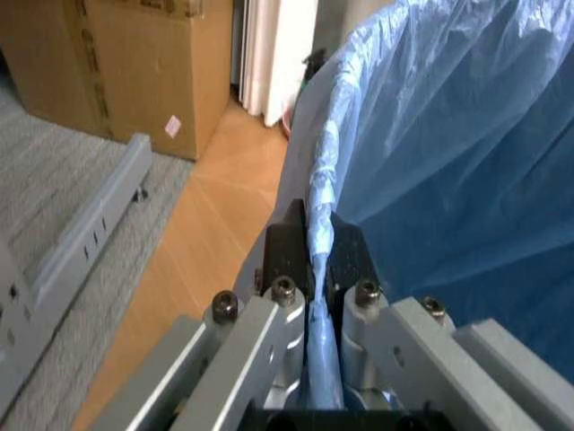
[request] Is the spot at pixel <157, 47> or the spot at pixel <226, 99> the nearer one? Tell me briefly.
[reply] The spot at pixel <157, 47> is the nearer one.
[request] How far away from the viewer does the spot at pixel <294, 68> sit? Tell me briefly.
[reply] It's about 0.969 meters away.
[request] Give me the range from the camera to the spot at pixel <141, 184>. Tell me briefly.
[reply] Roughly 0.735 meters from the viewpoint.
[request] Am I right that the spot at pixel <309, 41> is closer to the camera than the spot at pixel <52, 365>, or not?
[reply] No
